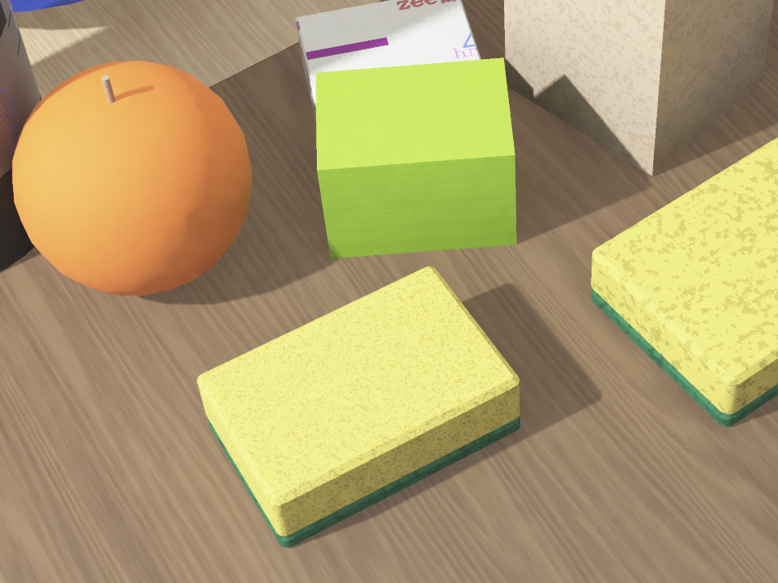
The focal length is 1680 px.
Query: What's the camera's distance to the block seen at [416, 158]? [centimeters] Number only.
Result: 55.5
Query: What's the camera's distance to the sponge seen at [360, 404]? [centimeters] Number only.
Result: 51.7
Query: What's the camera's distance to the spot at pixel [260, 180]? [centimeters] Number only.
Result: 61.7
Query: What's the camera's distance to the spot at pixel [30, 482]? [centimeters] Number only.
Result: 54.1
Query: What's the camera's distance to the spot at pixel [447, 244]? [centimeters] Number only.
Result: 58.7
